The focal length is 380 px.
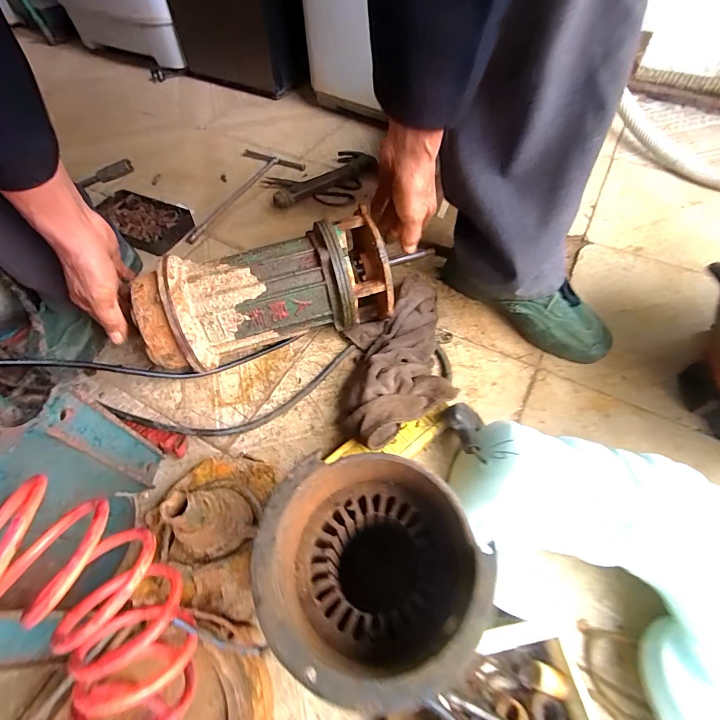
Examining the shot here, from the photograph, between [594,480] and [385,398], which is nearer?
[594,480]

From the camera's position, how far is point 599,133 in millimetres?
368

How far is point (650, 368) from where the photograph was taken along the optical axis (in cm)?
51.1

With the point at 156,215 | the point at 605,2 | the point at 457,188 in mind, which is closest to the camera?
the point at 605,2

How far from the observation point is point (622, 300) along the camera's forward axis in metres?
0.593

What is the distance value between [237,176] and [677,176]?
0.887 meters

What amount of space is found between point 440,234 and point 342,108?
1.833 feet

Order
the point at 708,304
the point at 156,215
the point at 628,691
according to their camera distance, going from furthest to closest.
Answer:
the point at 156,215, the point at 708,304, the point at 628,691

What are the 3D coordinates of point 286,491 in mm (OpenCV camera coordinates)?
(-49, 89, 255)

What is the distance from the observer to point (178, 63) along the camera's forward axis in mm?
1095

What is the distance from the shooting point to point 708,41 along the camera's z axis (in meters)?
0.933

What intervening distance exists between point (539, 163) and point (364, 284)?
9.02 inches

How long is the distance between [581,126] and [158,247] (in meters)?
0.649

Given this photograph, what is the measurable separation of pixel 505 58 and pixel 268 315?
34.1cm

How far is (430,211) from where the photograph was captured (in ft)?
1.473

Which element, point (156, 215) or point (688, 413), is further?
point (156, 215)

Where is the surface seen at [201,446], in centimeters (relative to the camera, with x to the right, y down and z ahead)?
(-19.8, 10.8, 47.4)

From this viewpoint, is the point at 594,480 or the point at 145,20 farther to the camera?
the point at 145,20

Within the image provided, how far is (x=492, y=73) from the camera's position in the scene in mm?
337

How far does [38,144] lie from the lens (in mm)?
312

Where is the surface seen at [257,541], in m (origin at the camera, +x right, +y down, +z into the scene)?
(-0.065, 0.115, 0.240)

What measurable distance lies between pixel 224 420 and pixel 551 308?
0.456m

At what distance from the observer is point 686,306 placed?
22.37 inches
